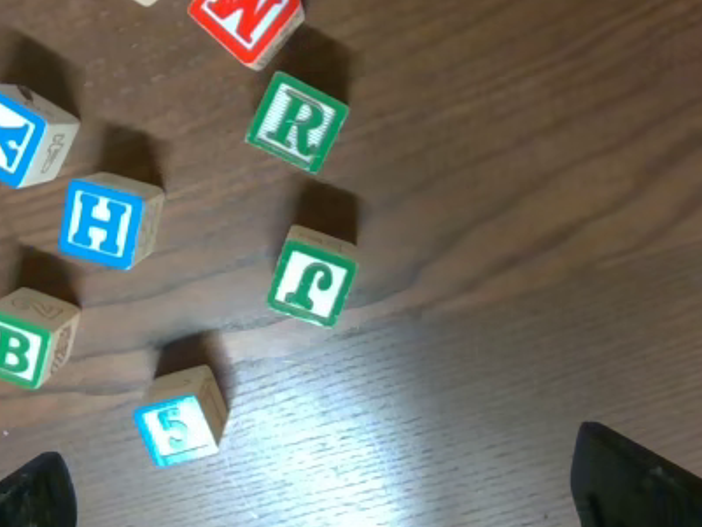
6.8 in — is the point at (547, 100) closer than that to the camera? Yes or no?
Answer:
no
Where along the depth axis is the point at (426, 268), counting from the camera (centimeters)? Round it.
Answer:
26 cm
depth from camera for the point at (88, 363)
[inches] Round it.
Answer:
10 in
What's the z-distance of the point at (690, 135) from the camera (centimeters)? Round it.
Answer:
25 cm
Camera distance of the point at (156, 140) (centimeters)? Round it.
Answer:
24 cm
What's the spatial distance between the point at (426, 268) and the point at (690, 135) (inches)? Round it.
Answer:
5 in
